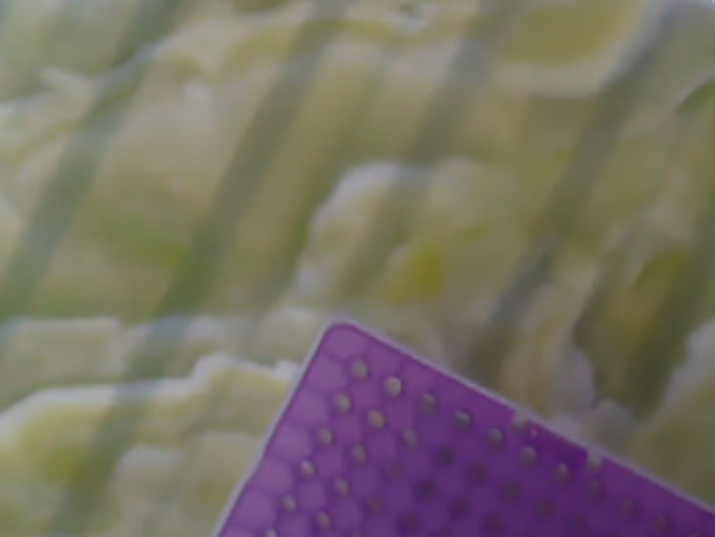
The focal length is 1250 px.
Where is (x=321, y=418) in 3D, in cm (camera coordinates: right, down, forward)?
(-0.8, 3.5, 29.4)

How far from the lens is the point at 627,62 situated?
0.333m

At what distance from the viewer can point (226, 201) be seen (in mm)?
344

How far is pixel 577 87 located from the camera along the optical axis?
1.097 feet

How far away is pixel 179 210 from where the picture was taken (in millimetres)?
346

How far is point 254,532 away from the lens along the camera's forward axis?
0.295 m

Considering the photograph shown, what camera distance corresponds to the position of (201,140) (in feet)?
1.134

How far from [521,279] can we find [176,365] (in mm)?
94

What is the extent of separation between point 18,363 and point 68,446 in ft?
0.084

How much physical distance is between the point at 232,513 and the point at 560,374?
0.095 metres

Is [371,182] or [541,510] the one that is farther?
[371,182]

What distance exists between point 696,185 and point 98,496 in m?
0.180

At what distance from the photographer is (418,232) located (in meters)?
0.338

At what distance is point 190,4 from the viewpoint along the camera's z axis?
347mm

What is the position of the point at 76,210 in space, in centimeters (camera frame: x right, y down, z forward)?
(-7.3, -1.5, 34.9)

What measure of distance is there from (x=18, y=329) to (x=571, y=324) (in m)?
0.146

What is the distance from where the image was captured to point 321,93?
342 mm

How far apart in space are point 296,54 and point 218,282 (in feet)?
0.210

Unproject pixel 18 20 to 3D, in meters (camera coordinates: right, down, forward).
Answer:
(-0.087, -0.064, 0.353)

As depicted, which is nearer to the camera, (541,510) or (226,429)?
(541,510)
